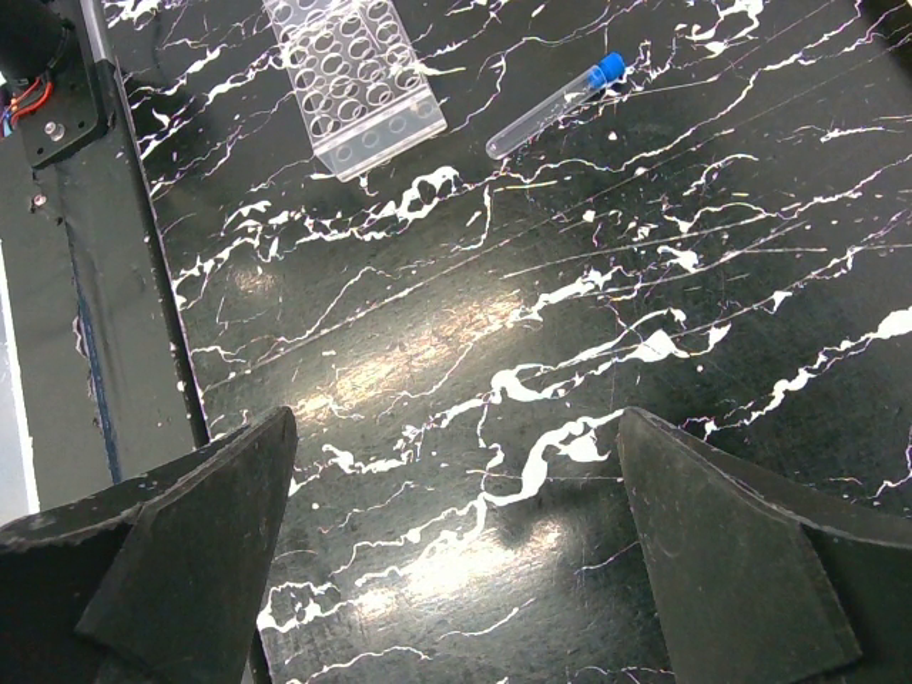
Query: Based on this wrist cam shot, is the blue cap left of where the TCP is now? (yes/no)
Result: No
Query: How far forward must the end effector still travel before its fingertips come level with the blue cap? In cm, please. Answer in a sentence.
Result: In the gripper's forward direction, the gap from the tips to the blue cap measures 23.3 cm.
